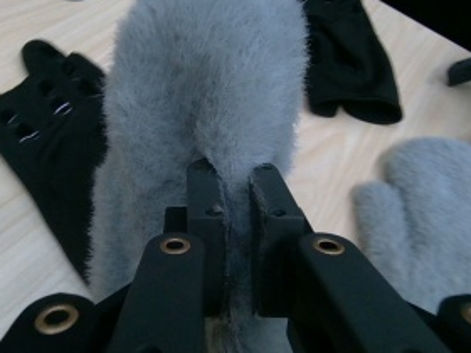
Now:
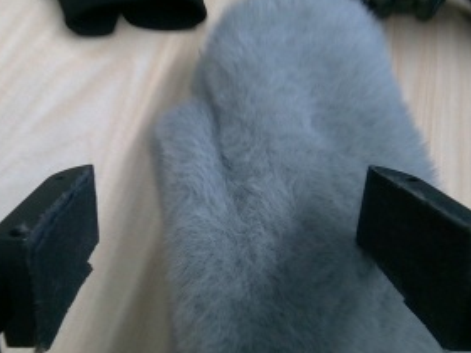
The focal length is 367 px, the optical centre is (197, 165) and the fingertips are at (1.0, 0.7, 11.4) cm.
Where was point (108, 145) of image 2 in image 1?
[327, 189]
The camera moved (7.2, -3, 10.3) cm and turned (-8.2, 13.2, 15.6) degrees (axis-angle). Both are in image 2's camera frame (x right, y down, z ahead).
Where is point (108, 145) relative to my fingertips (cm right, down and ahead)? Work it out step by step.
Match in image 1: (327, 189)
Lens distortion: small
Without the rotation = (327, 189) rotated by (8.2, -13.2, -15.6) degrees = (234, 114)
Parallax in x = 234 - 108 = 126 px
Pixels from centre = 234 - 197 = 37 px
Depth = (focal length * move right - pixels from centre * move ahead) / parallax = (367 * 7.2 - 37 * 10.3) / 126 = (2642.4 - 381.1) / 126 = 2261.3 / 126 = 17.9 cm
Right of the camera = (x - centre x) * depth / focal length = (108 - 197) * 17.9 / 367 = -4.3 cm
Down from the camera = (y - centre y) * depth / focal length = (145 - 165) * 17.9 / 367 = -1.0 cm
Offset = (right, down, depth) - fingertips = (-4.3, -1.0, 17.9) - (1.0, 0.7, 11.4) = (-5.3, -1.7, 6.5) cm
Between the fingers? no
